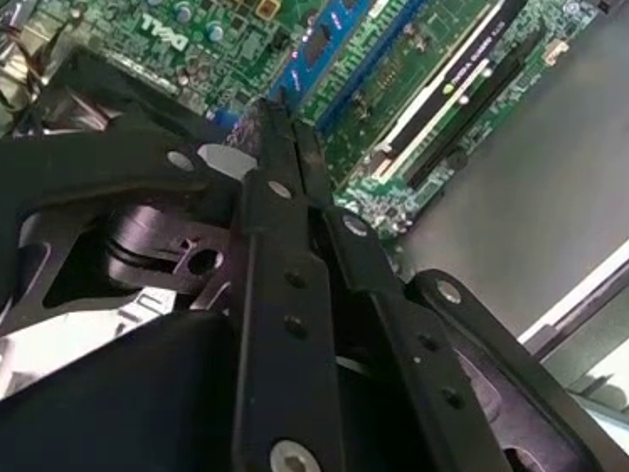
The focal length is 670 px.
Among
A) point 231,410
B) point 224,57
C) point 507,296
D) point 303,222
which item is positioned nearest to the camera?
point 231,410

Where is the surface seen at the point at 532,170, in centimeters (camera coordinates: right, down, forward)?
(10.5, -3.2, 33.8)

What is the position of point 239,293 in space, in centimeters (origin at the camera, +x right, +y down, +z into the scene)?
(-1.0, 0.8, 9.0)

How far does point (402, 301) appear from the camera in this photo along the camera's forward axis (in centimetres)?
10.6

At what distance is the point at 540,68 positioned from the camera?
1.180ft

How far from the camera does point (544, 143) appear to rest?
34.0 cm

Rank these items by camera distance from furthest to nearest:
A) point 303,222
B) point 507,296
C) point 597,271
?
point 507,296
point 597,271
point 303,222

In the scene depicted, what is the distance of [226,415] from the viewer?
7.1 cm

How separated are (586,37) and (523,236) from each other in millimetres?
113

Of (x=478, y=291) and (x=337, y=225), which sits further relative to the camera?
(x=478, y=291)

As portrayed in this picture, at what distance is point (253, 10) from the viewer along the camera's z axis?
328mm

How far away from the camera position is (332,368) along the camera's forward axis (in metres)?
0.081

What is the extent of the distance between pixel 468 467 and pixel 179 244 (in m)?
0.060

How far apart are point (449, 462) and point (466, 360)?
38 mm

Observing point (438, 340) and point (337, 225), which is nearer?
point (438, 340)

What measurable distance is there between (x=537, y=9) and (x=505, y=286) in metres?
0.142

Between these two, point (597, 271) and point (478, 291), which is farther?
point (478, 291)

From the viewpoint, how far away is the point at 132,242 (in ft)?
0.364

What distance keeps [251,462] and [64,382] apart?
0.023 meters

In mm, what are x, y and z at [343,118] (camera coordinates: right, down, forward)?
(14, -59, 337)

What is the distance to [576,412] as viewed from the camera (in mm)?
107

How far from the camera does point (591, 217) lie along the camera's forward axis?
0.949ft

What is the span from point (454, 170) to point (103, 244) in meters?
0.299
